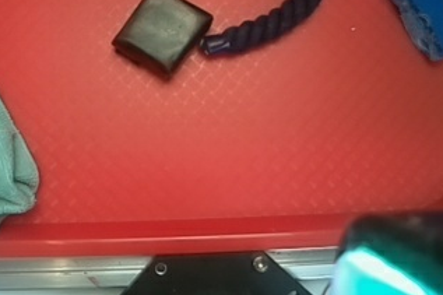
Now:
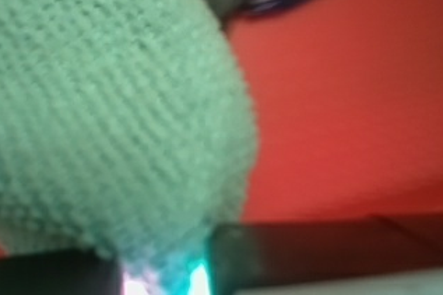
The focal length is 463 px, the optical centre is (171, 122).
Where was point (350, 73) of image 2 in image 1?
[288, 108]
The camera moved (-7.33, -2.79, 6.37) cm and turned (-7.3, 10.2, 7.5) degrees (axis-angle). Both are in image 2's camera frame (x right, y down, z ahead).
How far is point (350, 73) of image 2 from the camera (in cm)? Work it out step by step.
Same point in image 1: (288, 108)
Lens distortion: small
Without the rotation = (288, 108) rotated by (7.3, -10.2, -7.5) degrees = (198, 40)
Shift in x = 198 - 350 = -152 px
Pixels from centre = 198 - 171 = 27 px
Depth = (focal length * move right - pixels from centre * move ahead) / shift = (463 * (-7.33) - 27 * 6.37) / (-152) = (-3393.79 - 171.99) / (-152) = -3565.78 / (-152) = 23.5 cm
